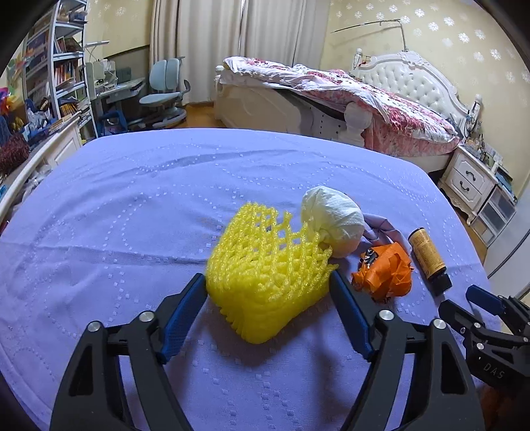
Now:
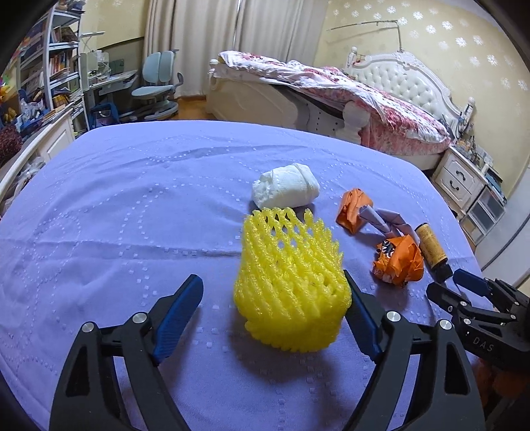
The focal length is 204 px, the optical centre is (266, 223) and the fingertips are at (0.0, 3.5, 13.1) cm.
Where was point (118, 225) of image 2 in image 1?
[104, 233]
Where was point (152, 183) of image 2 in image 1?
[137, 192]
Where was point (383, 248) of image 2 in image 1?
[365, 258]
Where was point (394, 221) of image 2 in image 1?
[382, 227]
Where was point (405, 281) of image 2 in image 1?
[388, 296]
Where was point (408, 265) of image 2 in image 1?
[390, 278]
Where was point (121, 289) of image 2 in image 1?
[100, 291]
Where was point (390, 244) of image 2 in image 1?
[373, 253]
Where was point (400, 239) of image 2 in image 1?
[385, 247]
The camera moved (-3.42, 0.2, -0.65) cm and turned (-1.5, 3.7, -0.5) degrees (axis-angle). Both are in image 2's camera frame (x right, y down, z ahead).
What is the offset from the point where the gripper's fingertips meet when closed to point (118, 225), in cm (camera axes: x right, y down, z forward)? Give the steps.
Match in image 1: (104, 233)
Lens distortion: too large to triangulate
Depth ~ 14.8 cm
Right of the camera ~ -13.4 cm
Down from the camera ~ 0.2 cm
Offset = (right, down, depth) - fingertips = (-13.4, 0.2, 14.8) - (0.0, 3.5, 13.1) = (-13.4, -3.3, 1.7) cm
Between the fingers? no
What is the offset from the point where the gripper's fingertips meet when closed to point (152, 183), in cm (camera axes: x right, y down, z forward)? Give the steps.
Match in image 1: (137, 192)
Lens distortion: too large to triangulate
Depth ~ 19.2 cm
Right of the camera ~ -12.3 cm
Down from the camera ~ -4.3 cm
Offset = (right, down, depth) - fingertips = (-12.3, -4.3, 19.2) - (0.0, 3.5, 13.1) = (-12.3, -7.8, 6.1) cm
Between the fingers? no
